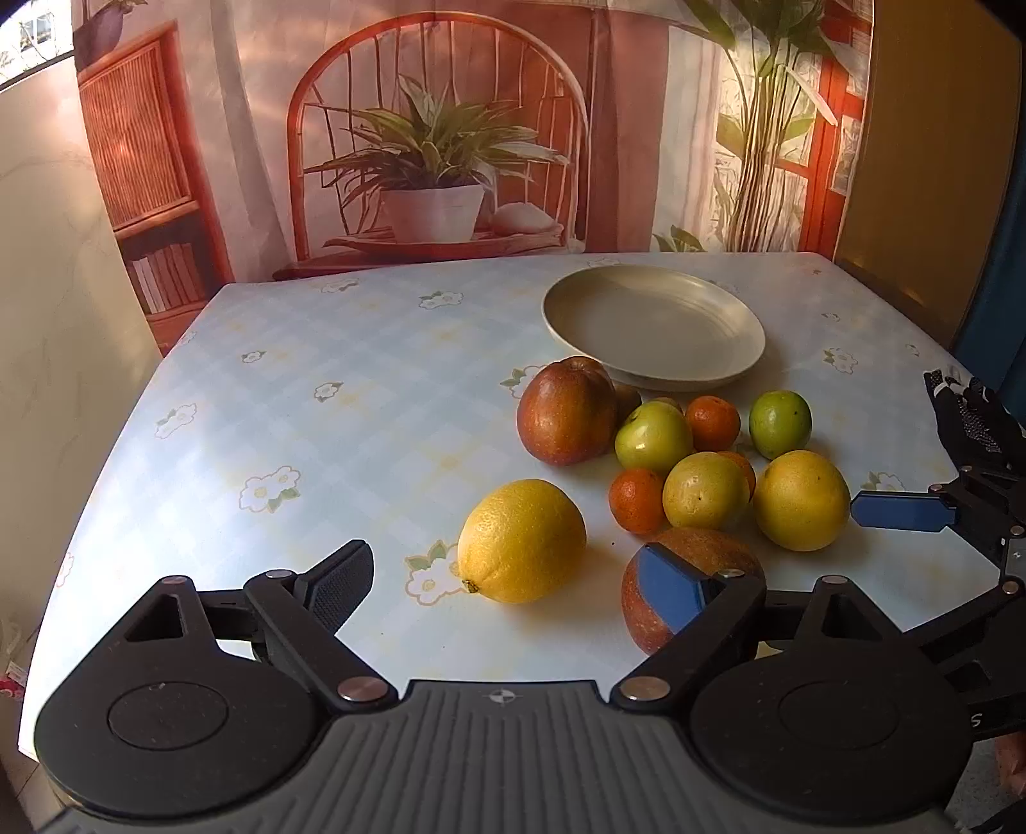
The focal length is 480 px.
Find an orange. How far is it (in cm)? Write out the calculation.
Location: (635, 493)
Edges: (635, 468), (637, 533)
Apparent span = √((637 − 635)² + (533 − 468)²) = 65 px
Real span ≈ 3.4 cm
Depth = focal length × real span ÷ apparent span = 480 × 3.4 ÷ 65 = 25.1 cm
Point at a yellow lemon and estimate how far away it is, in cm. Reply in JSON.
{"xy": [706, 487], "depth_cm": 20.7}
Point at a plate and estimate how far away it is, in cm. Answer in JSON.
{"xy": [660, 328], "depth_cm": 38.7}
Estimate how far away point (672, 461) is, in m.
0.25
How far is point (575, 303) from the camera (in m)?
0.41
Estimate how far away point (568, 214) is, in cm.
59.8
